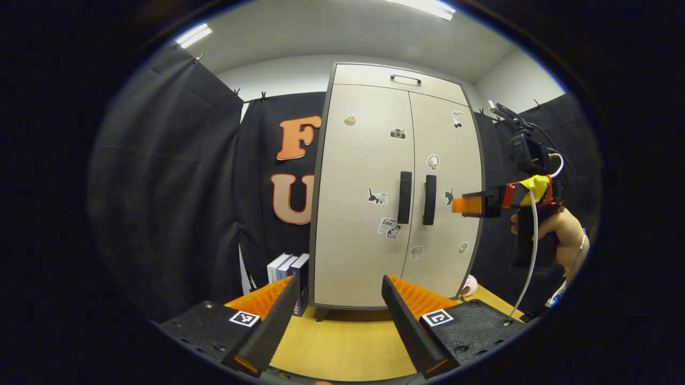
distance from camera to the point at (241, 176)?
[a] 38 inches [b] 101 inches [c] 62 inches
a
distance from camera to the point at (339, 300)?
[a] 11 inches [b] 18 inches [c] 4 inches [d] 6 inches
b
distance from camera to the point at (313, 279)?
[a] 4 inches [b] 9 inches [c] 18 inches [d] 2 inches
c
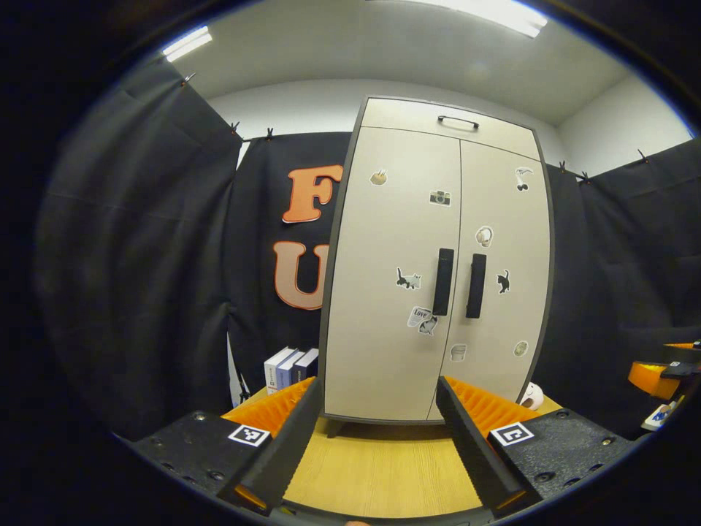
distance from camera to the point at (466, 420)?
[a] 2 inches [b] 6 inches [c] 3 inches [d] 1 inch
c
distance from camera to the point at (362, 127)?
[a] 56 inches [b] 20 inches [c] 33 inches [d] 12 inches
b
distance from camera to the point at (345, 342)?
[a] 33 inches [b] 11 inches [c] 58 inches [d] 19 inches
d
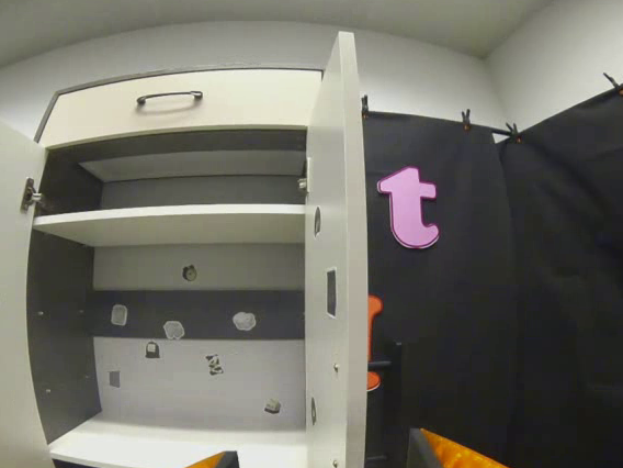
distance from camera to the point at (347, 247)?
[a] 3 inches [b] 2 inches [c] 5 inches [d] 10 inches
d
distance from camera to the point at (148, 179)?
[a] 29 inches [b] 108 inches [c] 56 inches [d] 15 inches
a
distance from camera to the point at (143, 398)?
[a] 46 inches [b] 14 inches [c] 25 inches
c
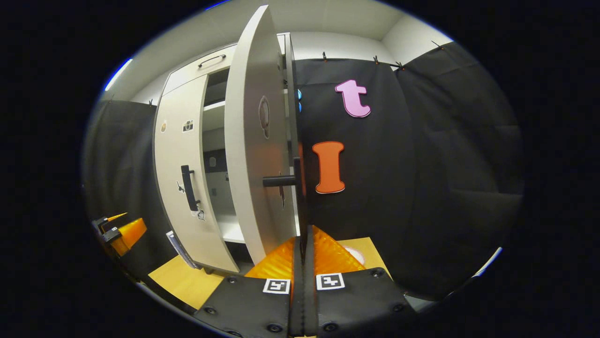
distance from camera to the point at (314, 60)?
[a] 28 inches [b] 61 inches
a
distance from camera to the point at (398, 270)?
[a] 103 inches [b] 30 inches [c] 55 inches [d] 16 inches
b
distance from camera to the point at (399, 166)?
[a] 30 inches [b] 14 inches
a
